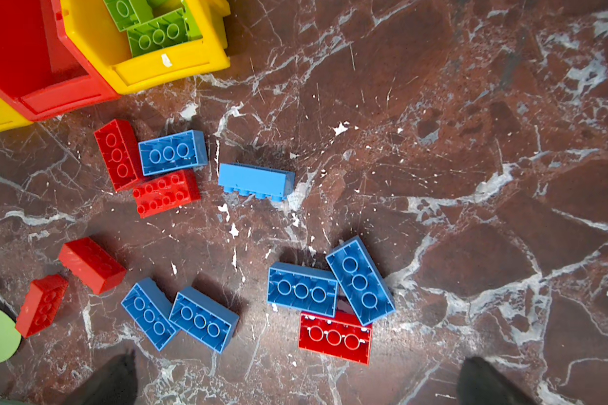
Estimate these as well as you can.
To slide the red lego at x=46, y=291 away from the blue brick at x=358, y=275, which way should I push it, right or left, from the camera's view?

left

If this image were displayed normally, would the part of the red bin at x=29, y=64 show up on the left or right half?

left

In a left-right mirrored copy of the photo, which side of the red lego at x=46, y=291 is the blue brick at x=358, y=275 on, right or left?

left

